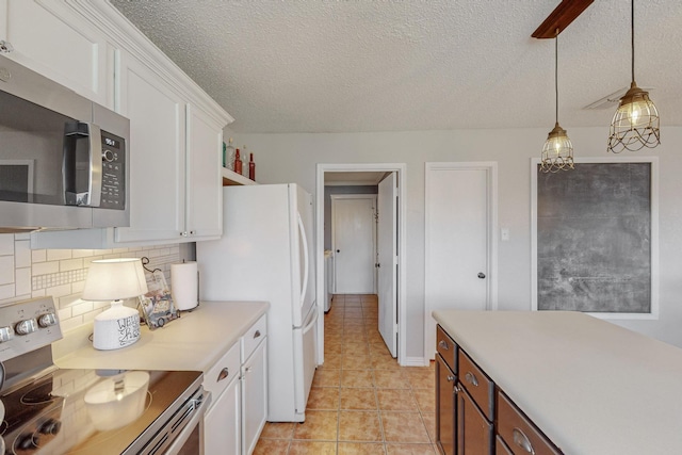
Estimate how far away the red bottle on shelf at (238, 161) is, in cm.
237.7
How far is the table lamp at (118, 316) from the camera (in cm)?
125.1
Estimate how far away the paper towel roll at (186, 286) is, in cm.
174.1
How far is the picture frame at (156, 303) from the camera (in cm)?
156.9
